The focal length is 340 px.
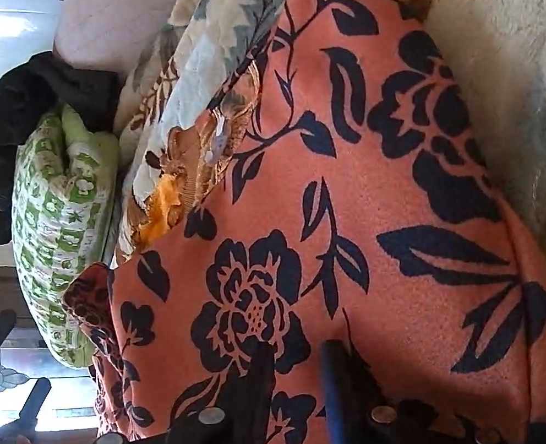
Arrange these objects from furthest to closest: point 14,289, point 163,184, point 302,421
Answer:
point 14,289
point 163,184
point 302,421

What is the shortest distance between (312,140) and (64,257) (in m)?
0.470

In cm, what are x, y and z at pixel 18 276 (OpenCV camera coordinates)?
(-48.9, 8.7, 50.8)

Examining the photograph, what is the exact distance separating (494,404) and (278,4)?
21.7 cm

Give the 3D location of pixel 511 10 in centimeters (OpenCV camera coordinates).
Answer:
(7.1, -6.9, 7.0)

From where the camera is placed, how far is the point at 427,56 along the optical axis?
0.266ft

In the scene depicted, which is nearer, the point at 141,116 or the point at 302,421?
the point at 302,421

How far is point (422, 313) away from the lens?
74mm

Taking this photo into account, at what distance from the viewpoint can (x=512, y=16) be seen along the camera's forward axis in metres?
0.070

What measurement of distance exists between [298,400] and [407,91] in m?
0.113

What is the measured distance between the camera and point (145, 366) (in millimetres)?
151

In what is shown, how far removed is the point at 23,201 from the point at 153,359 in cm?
43.3

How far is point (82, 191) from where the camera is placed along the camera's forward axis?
0.389 metres

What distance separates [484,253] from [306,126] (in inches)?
3.16

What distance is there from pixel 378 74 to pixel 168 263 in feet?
0.442

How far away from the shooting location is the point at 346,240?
104 millimetres

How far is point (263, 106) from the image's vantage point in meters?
0.152

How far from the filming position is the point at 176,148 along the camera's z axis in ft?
0.790

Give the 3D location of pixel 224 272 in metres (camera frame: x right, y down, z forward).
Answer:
(-0.024, 0.024, 0.161)

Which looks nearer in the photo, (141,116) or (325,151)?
(325,151)

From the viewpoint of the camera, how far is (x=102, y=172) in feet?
1.329

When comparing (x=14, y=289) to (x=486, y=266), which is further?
(x=14, y=289)

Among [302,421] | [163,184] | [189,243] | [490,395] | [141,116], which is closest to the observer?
[490,395]
